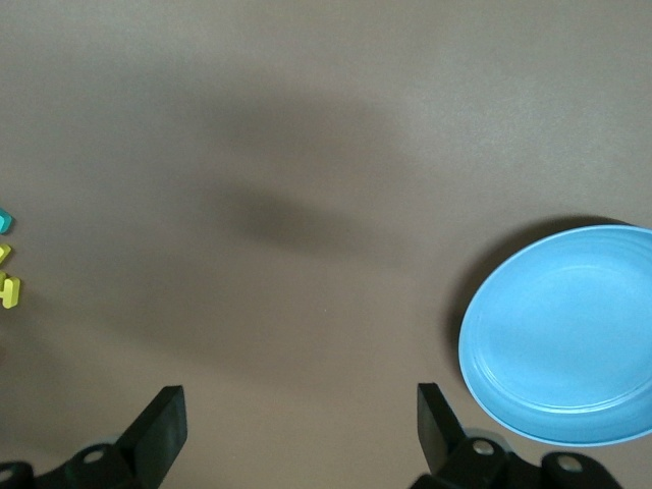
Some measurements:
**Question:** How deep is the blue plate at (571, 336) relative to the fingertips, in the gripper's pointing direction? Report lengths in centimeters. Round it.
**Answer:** That'd be 16 cm.

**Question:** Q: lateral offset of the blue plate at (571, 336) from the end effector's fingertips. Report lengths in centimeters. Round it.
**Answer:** About 22 cm to the right, I think.

